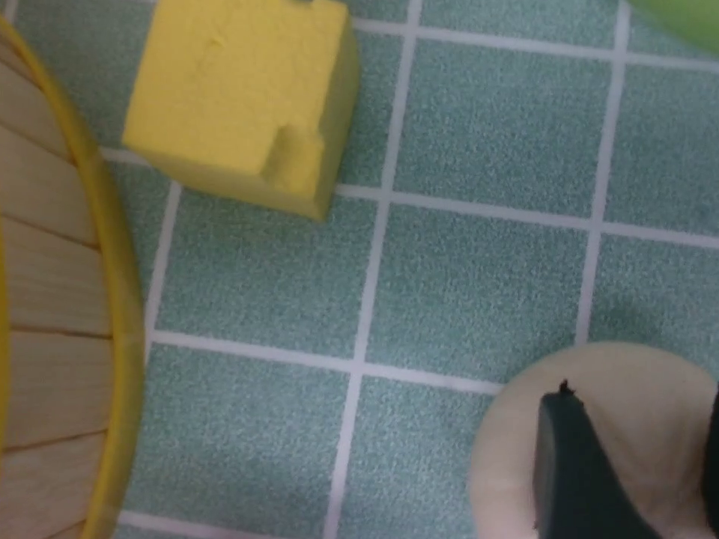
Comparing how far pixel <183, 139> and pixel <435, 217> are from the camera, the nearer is pixel <183, 139>.
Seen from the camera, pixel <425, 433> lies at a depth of 14.6 cm.
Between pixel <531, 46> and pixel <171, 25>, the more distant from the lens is pixel <531, 46>.
